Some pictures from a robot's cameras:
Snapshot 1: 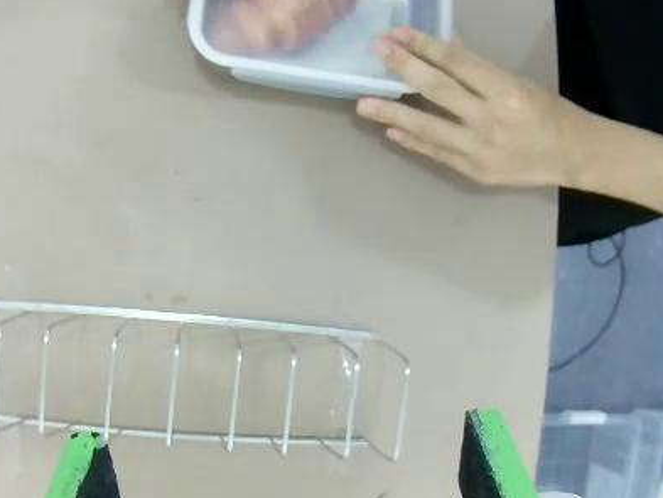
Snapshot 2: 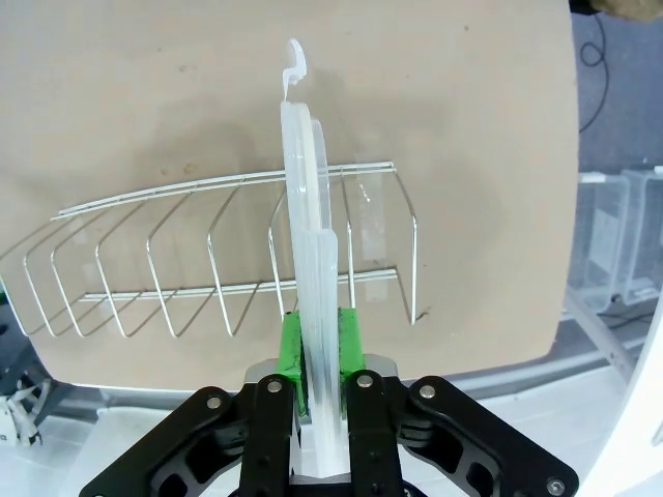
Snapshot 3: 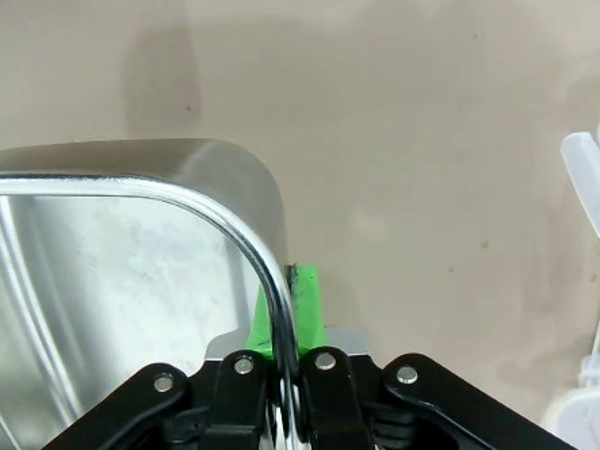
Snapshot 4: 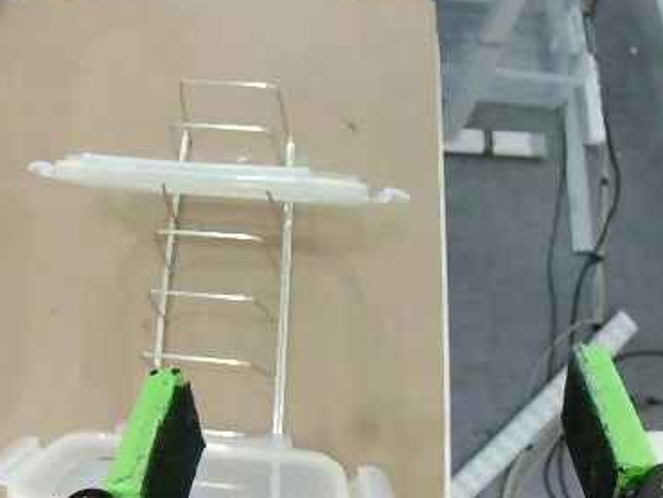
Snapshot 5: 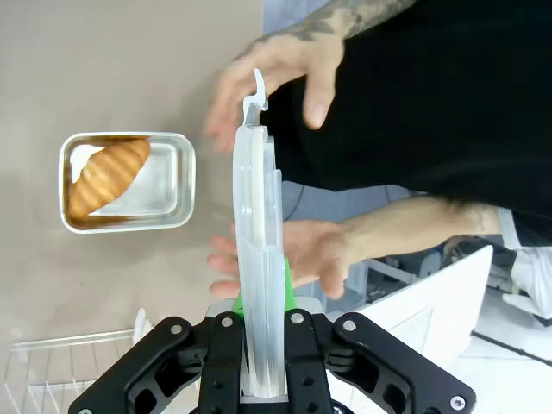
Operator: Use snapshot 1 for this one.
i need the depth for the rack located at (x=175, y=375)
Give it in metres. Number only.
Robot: 0.445
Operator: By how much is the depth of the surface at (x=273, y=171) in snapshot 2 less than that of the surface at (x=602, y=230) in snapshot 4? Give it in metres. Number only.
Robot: 1.281
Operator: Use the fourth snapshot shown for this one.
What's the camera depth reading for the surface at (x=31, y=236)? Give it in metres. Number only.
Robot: 0.500
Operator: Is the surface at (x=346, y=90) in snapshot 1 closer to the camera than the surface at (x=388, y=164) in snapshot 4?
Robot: Yes.
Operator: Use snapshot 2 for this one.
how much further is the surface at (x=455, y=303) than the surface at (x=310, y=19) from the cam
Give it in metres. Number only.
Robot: 0.082
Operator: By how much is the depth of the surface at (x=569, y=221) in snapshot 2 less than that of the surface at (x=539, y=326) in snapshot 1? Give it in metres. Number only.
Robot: 0.223
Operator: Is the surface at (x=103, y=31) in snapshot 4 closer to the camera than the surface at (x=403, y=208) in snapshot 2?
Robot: No.
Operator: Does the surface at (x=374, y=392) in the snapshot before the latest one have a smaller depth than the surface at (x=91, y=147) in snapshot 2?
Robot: No.
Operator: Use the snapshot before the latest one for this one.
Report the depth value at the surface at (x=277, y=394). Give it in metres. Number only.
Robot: 0.473
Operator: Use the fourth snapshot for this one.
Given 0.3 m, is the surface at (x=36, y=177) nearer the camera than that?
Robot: No.
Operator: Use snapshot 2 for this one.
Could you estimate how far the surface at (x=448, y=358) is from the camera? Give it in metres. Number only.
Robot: 0.334
